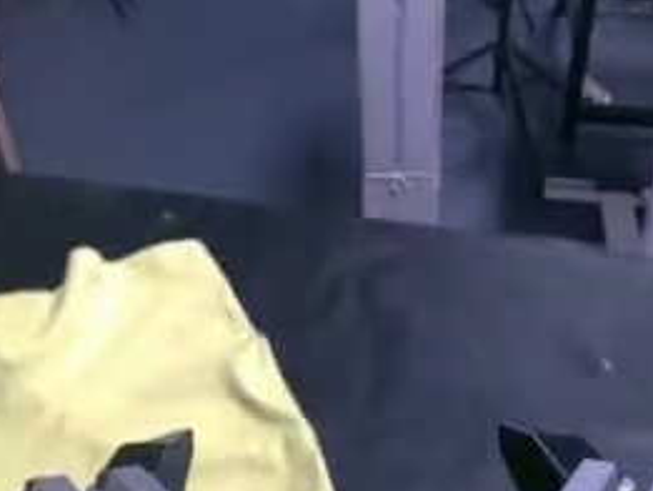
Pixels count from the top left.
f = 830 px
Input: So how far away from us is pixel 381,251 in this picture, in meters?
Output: 0.509 meters
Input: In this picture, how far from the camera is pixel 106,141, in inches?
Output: 94.2 inches
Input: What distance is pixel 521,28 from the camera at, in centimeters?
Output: 300.7 centimeters
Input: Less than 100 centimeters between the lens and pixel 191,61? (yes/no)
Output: No
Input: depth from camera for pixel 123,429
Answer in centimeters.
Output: 38.9 centimeters
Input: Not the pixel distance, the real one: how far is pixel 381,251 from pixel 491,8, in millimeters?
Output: 2822 millimeters
